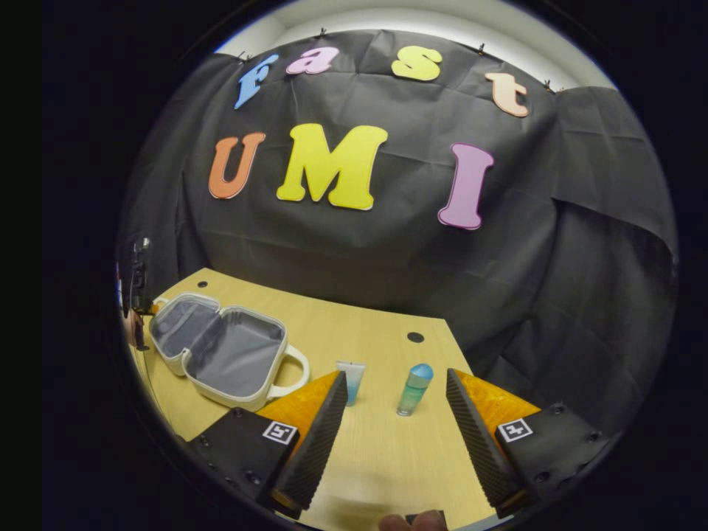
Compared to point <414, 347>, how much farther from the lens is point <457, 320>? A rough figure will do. ~8in
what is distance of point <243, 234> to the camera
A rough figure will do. ~35in
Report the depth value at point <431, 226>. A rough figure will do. ~31in
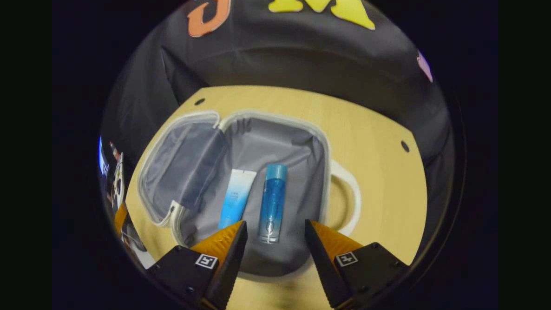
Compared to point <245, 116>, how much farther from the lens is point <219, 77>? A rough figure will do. ~10in
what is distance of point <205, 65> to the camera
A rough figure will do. ~18in
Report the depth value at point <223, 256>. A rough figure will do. ~3in
